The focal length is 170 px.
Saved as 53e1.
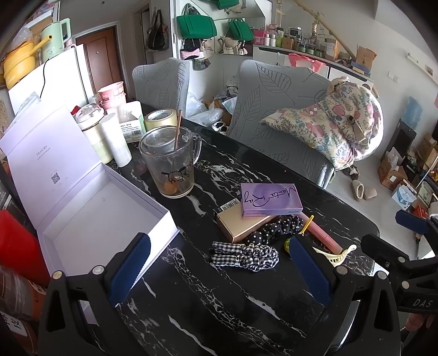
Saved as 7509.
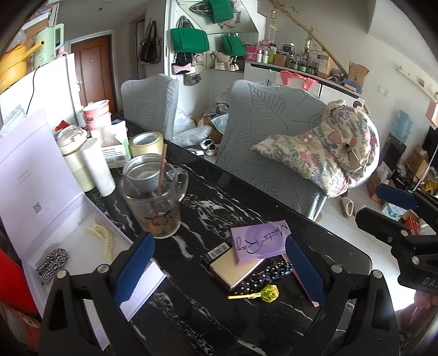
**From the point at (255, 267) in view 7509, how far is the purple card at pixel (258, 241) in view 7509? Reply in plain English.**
Around 3.7 centimeters.

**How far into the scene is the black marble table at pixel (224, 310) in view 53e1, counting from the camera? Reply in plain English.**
Approximately 17.7 centimeters.

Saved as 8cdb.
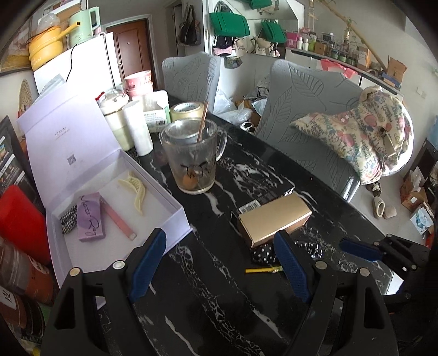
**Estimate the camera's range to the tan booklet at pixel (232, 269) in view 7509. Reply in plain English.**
About 20.2 centimeters from the camera.

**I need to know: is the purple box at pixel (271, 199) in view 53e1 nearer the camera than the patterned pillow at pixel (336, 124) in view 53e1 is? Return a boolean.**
True

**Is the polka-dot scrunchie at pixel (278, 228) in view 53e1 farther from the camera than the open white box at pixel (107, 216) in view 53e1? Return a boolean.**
False

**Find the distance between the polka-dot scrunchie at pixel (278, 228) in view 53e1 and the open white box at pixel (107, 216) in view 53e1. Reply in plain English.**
Around 30.4 centimeters, point to point.

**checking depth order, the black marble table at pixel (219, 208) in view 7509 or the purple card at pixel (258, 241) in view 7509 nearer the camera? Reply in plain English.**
It looks like the purple card is nearer.

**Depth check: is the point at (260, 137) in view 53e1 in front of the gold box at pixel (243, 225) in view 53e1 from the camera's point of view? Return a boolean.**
False

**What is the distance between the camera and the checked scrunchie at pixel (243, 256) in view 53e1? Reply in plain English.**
The depth is 20.6 centimeters.

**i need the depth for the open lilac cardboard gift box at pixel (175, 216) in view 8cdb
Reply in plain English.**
About 20.0 centimeters from the camera.

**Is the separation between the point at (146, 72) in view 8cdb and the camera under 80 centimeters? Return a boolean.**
True

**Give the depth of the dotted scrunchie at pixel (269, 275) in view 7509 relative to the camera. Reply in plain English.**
Roughly 21.1 centimeters.

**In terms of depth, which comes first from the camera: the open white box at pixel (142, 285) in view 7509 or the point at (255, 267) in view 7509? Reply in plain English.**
The open white box at pixel (142, 285) in view 7509 sits closer.

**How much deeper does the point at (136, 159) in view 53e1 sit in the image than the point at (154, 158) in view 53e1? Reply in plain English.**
My estimate is 16.7 centimeters.

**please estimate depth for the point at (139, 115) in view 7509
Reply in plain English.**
Estimated at 66.4 centimeters.

